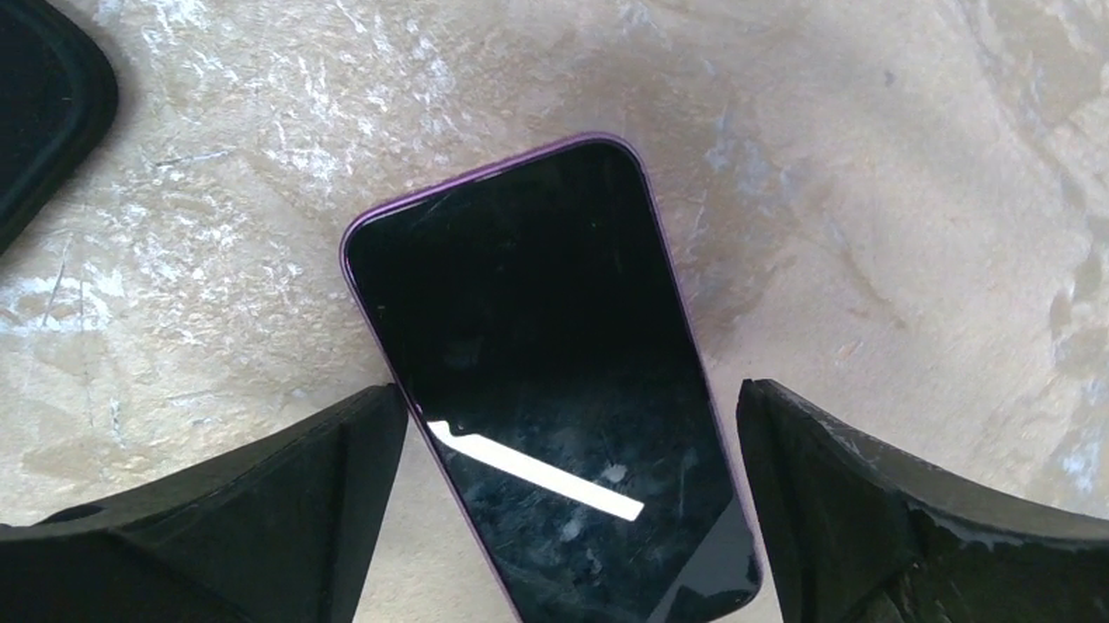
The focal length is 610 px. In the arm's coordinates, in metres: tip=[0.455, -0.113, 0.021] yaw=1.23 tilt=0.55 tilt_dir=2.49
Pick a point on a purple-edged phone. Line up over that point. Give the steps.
Purple-edged phone: at (548, 372)
Going straight down, the gripper lands at: (572, 393)
Gap right in the image ≈ -0.006 m
Gap up in the image ≈ 0.007 m
Image right, in the arm's axes = (cos(yaw), sin(yaw)) = (cos(1.23), sin(1.23)) = (0.334, 0.942)
Image up, in the arm's axes = (-sin(yaw), cos(yaw)) = (-0.942, 0.334)
Move = gap right × image right + gap up × image up = -0.006 × (0.334, 0.942) + 0.007 × (-0.942, 0.334) = (-0.009, -0.003) m
Goal = tip + move = (0.455, -0.113) + (-0.009, -0.003) = (0.446, -0.116) m
Distance to move = √((-0.009)² + (-0.003)²) = 0.009 m
Lined up before the move (within 0.02 m)? 0.009 < 0.02, so yes
